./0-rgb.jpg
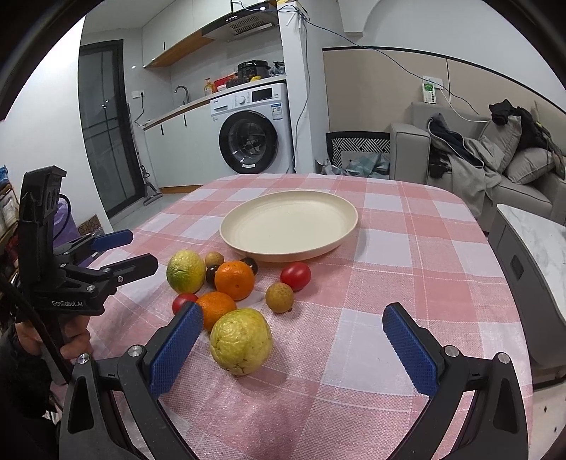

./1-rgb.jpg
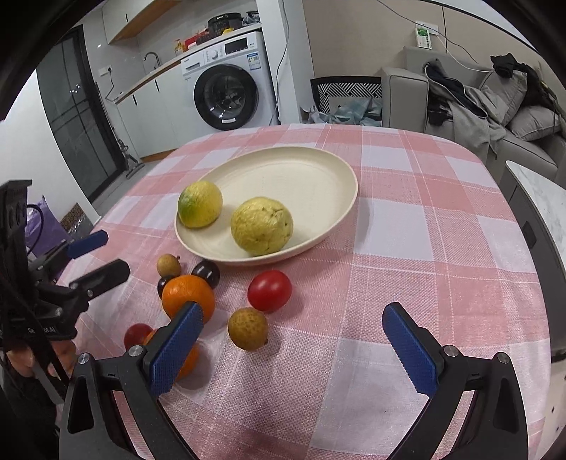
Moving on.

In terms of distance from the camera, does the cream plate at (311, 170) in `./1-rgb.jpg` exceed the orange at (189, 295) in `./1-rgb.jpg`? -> Yes
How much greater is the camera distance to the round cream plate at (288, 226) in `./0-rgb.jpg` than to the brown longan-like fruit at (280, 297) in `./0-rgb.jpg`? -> The round cream plate at (288, 226) in `./0-rgb.jpg` is farther by 138 mm.
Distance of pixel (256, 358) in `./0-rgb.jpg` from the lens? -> Approximately 130 mm.
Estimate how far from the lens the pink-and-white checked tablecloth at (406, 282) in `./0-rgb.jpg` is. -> 210 mm or so.
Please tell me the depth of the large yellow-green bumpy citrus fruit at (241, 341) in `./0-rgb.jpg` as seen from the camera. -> Somewhere near 128 mm.
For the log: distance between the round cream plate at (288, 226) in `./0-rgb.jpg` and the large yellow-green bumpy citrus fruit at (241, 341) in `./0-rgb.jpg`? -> Around 218 mm, point to point.
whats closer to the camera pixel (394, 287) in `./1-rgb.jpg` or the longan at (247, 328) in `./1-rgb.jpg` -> The longan at (247, 328) in `./1-rgb.jpg` is nearer the lens.
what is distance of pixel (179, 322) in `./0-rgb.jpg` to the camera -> 86 mm.
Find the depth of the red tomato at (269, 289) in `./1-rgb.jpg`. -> That's 138 mm.
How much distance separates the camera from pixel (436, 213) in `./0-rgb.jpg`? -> The depth is 328 mm.
